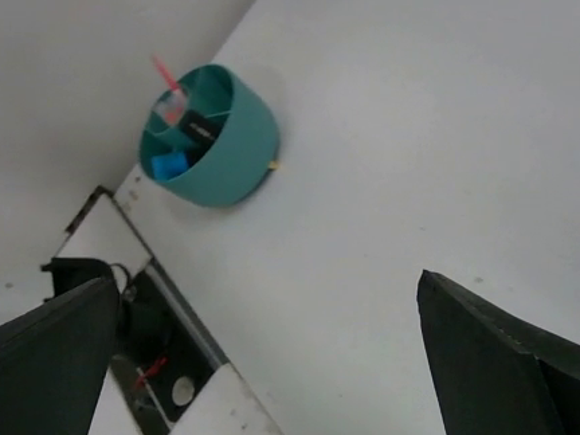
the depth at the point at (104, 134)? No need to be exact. 0.78 meters.
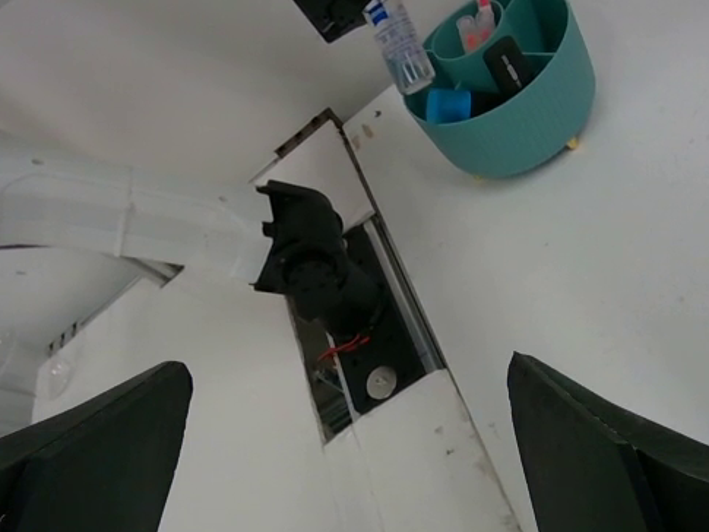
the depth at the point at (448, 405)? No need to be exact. 0.44 meters.
